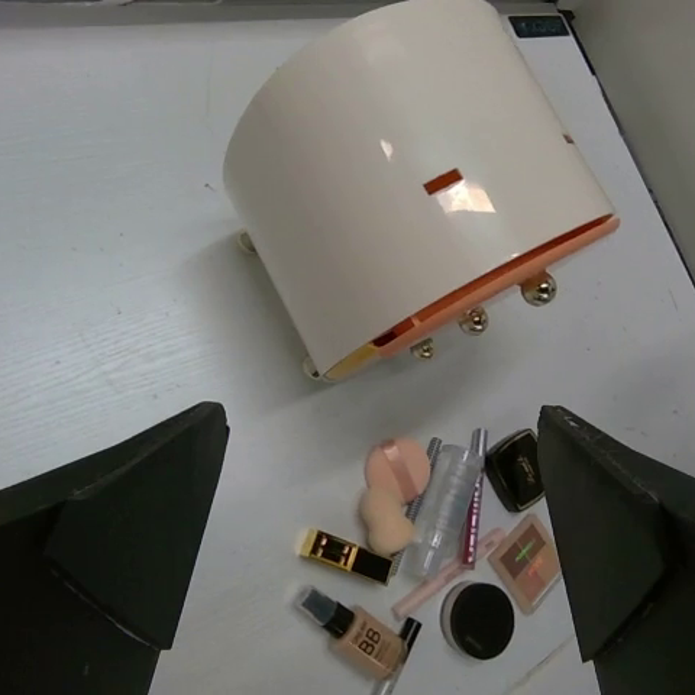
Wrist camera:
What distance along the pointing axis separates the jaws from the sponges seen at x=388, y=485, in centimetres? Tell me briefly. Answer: Looks like 14.4 cm.
